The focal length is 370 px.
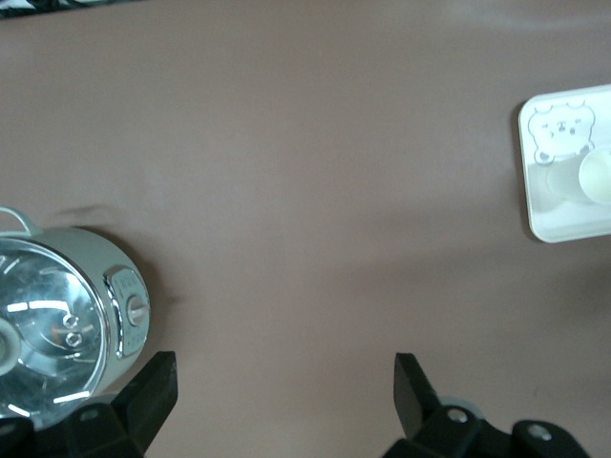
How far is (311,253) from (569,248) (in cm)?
40.4

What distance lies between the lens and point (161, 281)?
1.885 feet

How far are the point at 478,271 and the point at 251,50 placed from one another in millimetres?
486

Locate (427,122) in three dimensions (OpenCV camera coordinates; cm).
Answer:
(18.0, -16.8, 56.1)

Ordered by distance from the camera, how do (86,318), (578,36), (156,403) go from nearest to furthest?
1. (156,403)
2. (86,318)
3. (578,36)

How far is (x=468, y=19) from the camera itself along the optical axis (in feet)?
1.810

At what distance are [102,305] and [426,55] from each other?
565 millimetres

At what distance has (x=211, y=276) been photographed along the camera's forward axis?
0.574 meters

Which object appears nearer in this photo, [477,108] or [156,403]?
[156,403]

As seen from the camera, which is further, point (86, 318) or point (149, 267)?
point (149, 267)

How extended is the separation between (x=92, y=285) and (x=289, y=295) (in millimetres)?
270

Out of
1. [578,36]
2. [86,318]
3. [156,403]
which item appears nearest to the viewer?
[156,403]

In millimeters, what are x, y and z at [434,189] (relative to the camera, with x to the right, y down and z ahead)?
(194, -67, 567)

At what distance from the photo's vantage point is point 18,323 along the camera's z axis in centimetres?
50.0

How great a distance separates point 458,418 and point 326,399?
0.531 m

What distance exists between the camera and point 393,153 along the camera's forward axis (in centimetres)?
56.3

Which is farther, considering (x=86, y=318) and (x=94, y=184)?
(x=94, y=184)

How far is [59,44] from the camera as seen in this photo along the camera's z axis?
1.803 feet

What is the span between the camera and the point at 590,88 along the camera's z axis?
555 mm

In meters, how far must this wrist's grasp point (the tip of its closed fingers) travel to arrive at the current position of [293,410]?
0.480

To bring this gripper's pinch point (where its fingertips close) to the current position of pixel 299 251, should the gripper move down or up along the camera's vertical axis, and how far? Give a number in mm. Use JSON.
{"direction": "up", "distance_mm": 34}

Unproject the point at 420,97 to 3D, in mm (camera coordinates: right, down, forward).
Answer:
(170, -205, 558)

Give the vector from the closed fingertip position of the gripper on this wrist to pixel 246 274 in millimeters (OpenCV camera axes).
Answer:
(-85, 2, 410)

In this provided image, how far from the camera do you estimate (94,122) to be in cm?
55.7

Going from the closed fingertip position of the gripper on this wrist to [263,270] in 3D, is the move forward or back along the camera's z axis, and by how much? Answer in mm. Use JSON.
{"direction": "forward", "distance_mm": 410}

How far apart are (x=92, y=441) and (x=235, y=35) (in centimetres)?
57.9

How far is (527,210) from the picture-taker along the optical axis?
22.45 inches
